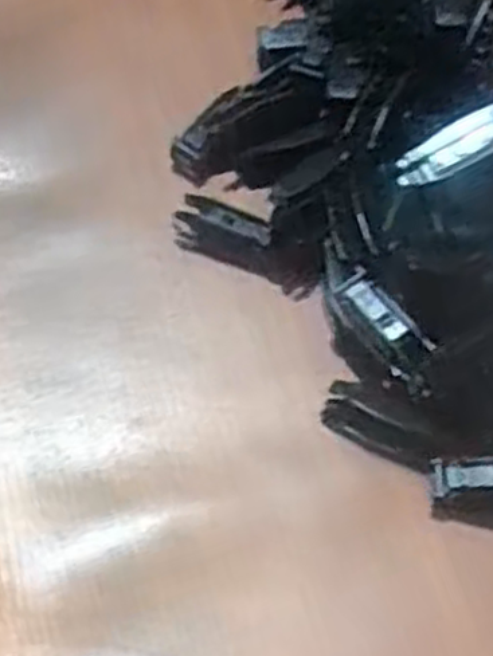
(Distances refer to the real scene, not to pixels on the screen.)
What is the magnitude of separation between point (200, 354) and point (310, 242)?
67mm

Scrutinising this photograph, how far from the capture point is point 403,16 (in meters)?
0.44

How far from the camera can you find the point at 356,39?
44.4cm

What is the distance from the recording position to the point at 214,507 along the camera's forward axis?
360mm

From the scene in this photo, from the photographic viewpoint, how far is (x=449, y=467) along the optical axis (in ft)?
1.19

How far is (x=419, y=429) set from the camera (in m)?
0.37

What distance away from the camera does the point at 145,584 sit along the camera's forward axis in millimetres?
342

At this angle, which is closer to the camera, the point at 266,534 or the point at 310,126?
the point at 266,534

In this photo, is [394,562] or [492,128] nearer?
[394,562]

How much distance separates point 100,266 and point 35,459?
0.10 metres

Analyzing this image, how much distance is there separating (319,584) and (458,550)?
0.184 feet

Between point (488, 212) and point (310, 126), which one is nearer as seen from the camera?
point (488, 212)

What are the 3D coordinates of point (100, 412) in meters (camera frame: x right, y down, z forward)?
(-0.059, 0.034, 0.384)

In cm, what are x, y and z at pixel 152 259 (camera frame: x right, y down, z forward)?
(-4.1, -2.9, 42.5)

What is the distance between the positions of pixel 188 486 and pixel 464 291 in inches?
5.04

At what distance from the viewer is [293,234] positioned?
0.42 m

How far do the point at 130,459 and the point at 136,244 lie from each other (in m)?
0.10

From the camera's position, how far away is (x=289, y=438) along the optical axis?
38.4 cm

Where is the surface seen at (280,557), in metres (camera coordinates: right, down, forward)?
(0.013, 0.086, 0.355)

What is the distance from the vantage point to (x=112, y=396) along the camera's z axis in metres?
0.39

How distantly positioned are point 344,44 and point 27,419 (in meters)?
0.22

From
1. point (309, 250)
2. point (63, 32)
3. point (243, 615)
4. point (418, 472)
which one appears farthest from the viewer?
point (63, 32)

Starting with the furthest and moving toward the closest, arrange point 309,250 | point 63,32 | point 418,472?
1. point 63,32
2. point 309,250
3. point 418,472
